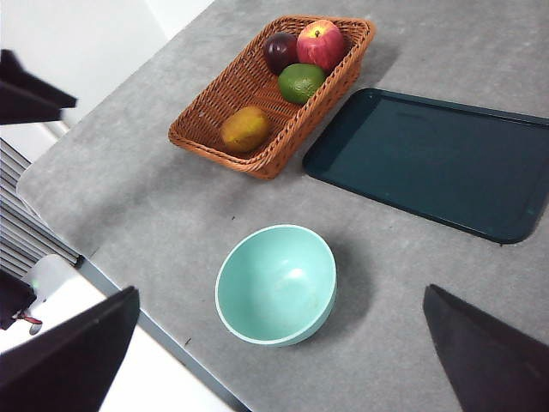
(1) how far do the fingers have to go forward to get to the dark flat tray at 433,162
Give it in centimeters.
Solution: 32.6 cm
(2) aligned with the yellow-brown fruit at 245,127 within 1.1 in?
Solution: No
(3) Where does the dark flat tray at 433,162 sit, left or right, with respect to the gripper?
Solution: Right
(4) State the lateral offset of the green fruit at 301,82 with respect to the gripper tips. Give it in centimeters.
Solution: Right by 2.7 cm
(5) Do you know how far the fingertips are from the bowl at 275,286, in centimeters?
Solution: 29.9 cm
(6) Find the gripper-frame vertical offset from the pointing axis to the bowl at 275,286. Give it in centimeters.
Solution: Down by 16.0 cm
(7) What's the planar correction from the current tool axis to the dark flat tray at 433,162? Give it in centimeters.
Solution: Right by 17.4 cm / down by 4.3 cm
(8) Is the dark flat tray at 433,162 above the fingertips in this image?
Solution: Yes
